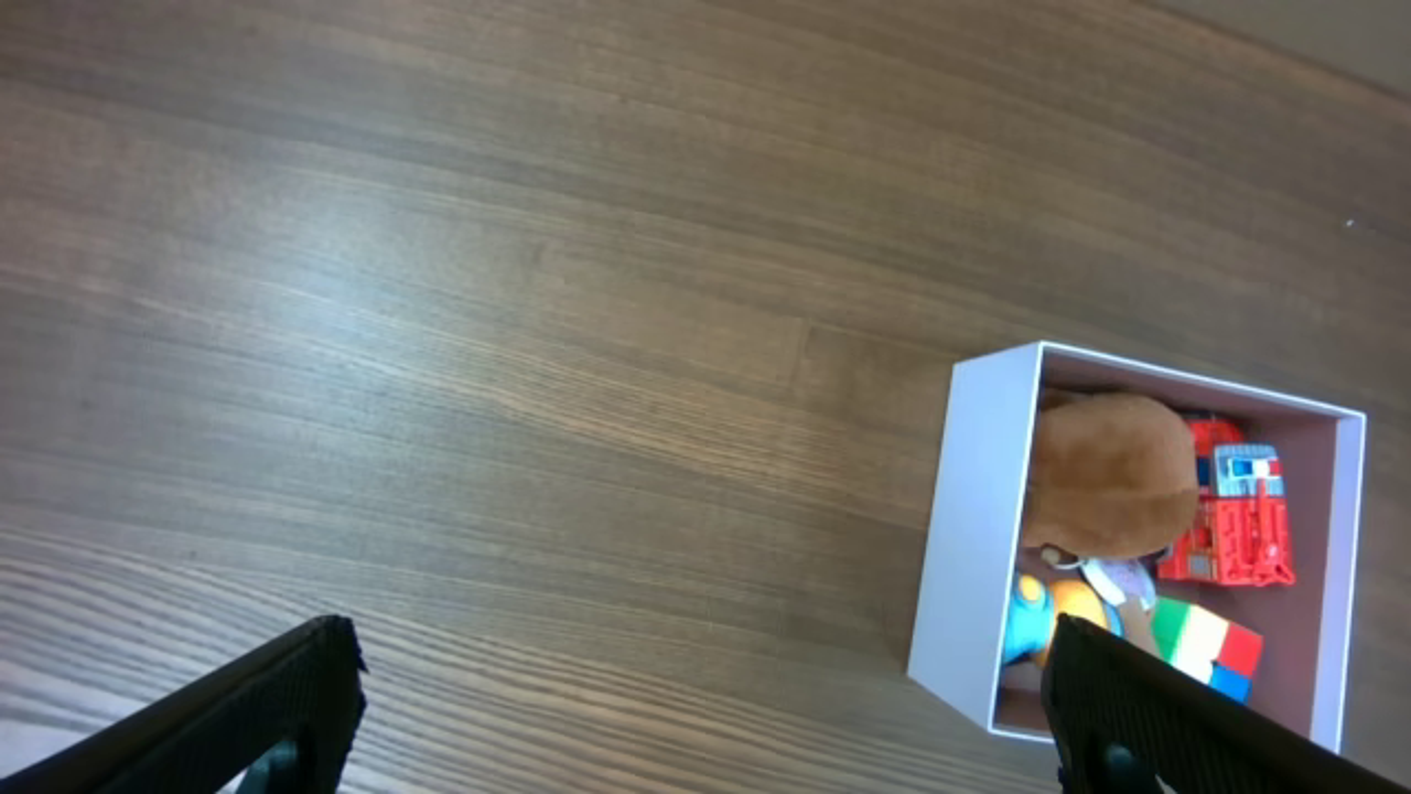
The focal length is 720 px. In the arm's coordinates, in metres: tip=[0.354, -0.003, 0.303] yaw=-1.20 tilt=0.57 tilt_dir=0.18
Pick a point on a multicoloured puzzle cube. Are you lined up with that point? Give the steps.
Multicoloured puzzle cube: at (1207, 647)
Going straight down, the gripper lands at: (635, 516)
Gap right in the picture ≈ 0.313 m
Gap up in the picture ≈ -0.067 m
Picture right, in the arm's axes = (cos(yaw), sin(yaw)) = (cos(-1.20), sin(-1.20)) = (0.362, -0.932)
Picture up, in the arm's axes = (-sin(yaw), cos(yaw)) = (0.932, 0.362)
Move = gap right × picture right + gap up × picture up = 0.313 × (0.362, -0.932) + (-0.067) × (0.932, 0.362) = (0.051, -0.316) m
Goal = tip + move = (0.354, -0.003) + (0.051, -0.316) = (0.405, -0.319) m
Distance to move = √(0.051² + (-0.316)²) = 0.320 m
Lined up (within 0.02 m)? 0.320 ≥ 0.02, so no
